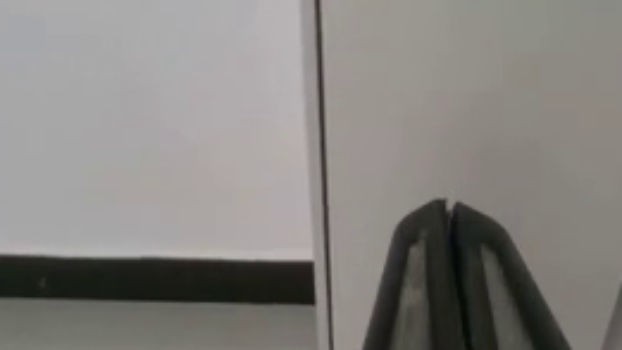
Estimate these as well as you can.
Q: The point at (170,255) is it farther from camera than the point at (351,70)?
A: Yes
Q: Could you estimate how far the point at (246,305) is from the camera, in inches? No need to be exact.
A: 34
Q: How far from the camera would you say the point at (220,289) is, in inches? No need to be exact.
A: 34
Q: how about the point at (608,58), is it farther than 8 inches from the camera
A: Yes
Q: What's the z-distance of the point at (325,217) from the camera, in inches? No need to be exact.
A: 20
Q: Compute the norm of the vector from the point at (220,289) to the point at (351,70). Report lengths in inches. No need to be exact.
A: 19
Q: How far is the point at (325,217) located from the point at (608,58), in inches? No need to be exact.
A: 8
